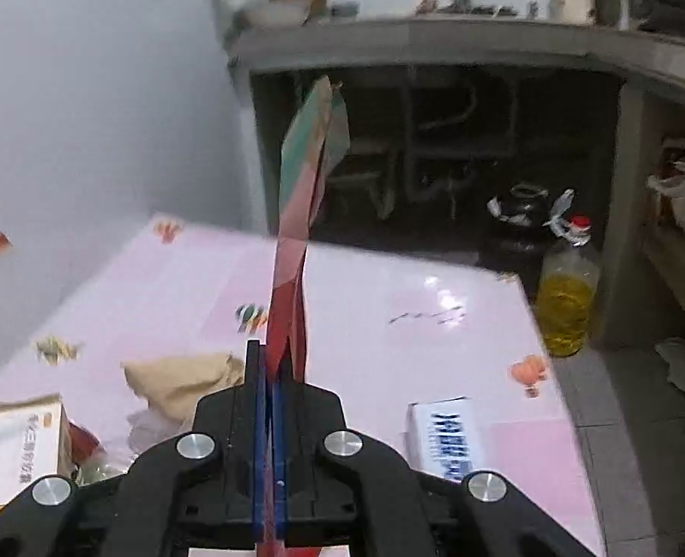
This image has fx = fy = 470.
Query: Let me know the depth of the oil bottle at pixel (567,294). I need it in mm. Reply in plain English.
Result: The distance between the lens and the oil bottle at pixel (567,294) is 1050 mm.
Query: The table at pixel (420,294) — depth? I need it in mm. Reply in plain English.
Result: The range from the camera to the table at pixel (420,294) is 530 mm.
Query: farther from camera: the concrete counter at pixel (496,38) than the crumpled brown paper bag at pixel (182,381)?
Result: yes
